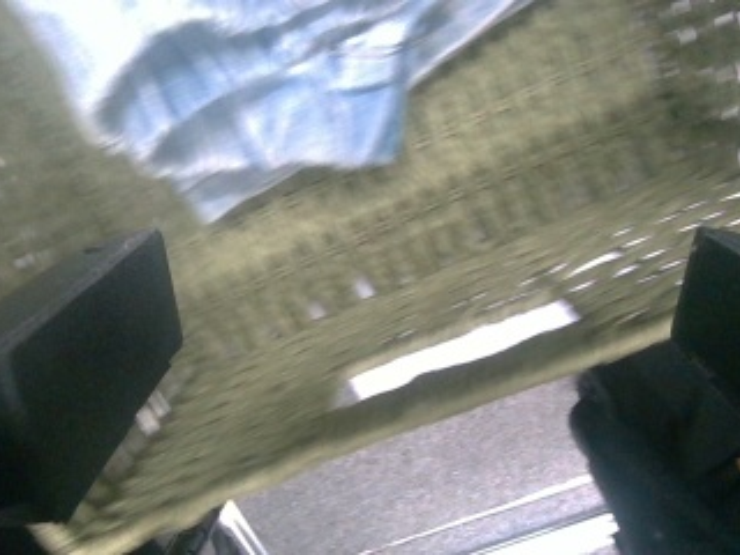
### At what distance from the camera does point (660, 163) appear?
Approx. 8.4 inches

### At what distance from the camera does point (327, 489) appear?
Approx. 43.3 inches

### At what distance from the camera does point (230, 274) appear?
Approx. 9.6 inches

### At what distance from the camera does point (528, 114) appear?
Approx. 8.3 inches

### At what distance from the camera does point (262, 137) appear?
Approx. 8.4 inches

### At what distance from the camera does point (3, 116) appear?
Approx. 8.5 inches

### What's the distance to point (558, 190) from the camera position?
Approx. 8.7 inches

